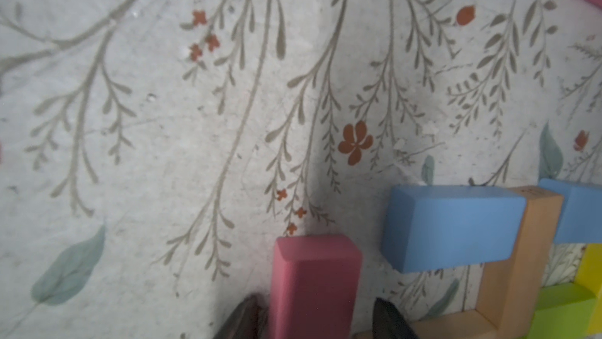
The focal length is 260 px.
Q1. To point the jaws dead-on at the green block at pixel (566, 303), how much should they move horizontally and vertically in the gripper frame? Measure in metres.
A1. Move 0.14 metres right and 0.05 metres down.

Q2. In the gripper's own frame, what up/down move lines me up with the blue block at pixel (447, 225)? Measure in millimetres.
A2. It's 24 millimetres up in the gripper's frame.

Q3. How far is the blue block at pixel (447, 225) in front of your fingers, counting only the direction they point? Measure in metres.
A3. Estimated 0.02 metres.

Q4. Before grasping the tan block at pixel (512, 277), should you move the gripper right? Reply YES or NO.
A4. YES

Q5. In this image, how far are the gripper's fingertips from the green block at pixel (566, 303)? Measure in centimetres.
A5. The gap is 16 centimetres.

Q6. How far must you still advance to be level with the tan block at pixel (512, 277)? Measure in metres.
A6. 0.03 metres.

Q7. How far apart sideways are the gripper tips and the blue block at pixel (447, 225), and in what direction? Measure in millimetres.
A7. From here, 49 millimetres right.

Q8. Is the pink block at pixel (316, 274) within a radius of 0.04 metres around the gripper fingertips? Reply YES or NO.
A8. YES

